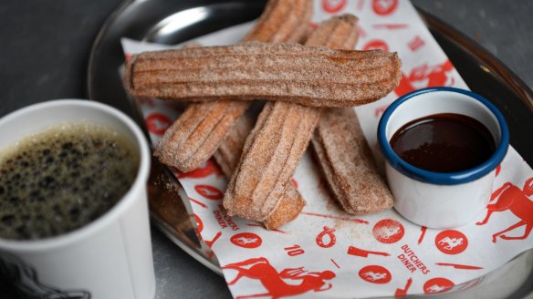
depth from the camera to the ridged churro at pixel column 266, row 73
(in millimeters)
Somewhere near 523 mm.
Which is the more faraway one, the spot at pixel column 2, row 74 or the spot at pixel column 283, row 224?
The spot at pixel column 2, row 74, by depth.
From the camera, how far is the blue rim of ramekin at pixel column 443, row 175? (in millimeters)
Somewhere near 479 mm.
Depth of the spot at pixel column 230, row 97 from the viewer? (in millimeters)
It's roughly 530 mm from the lens.
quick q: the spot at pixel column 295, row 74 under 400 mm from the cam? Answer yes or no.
No
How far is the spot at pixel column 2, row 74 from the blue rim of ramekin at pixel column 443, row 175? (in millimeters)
Looks like 310 mm.
